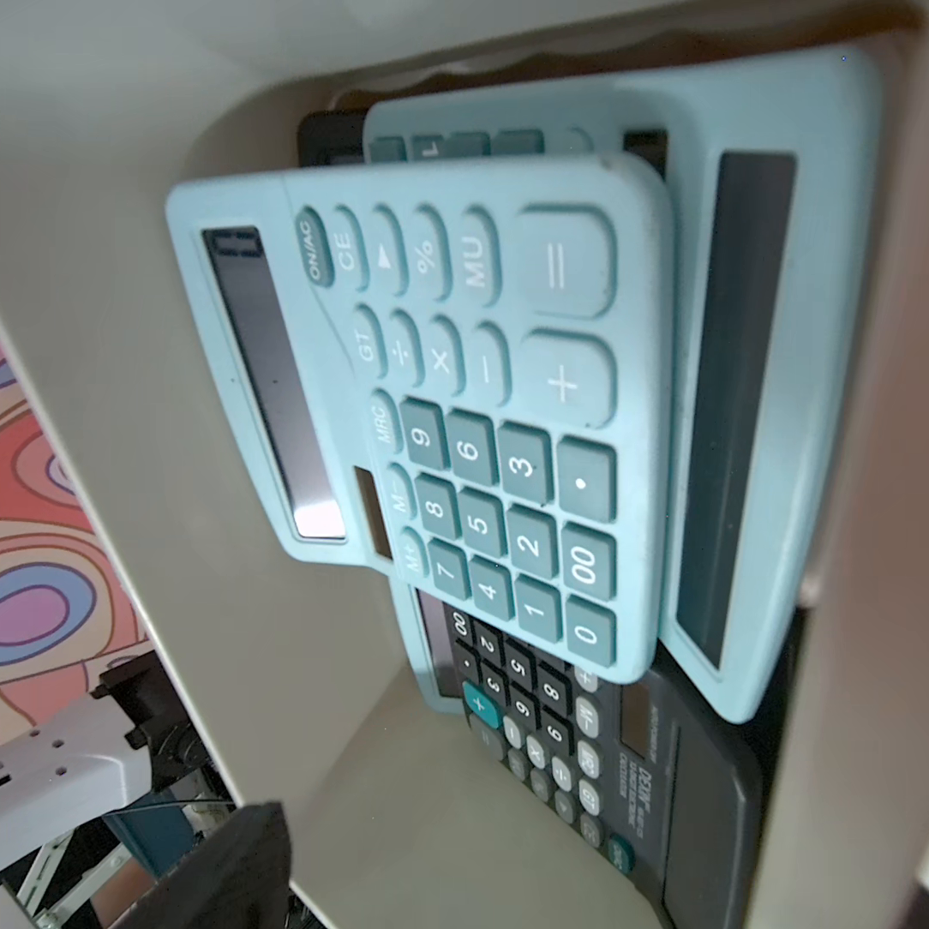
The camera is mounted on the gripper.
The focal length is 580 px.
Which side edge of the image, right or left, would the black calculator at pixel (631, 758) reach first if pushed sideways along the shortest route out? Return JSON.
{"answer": "right"}
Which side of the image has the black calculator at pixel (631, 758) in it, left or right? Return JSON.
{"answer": "right"}
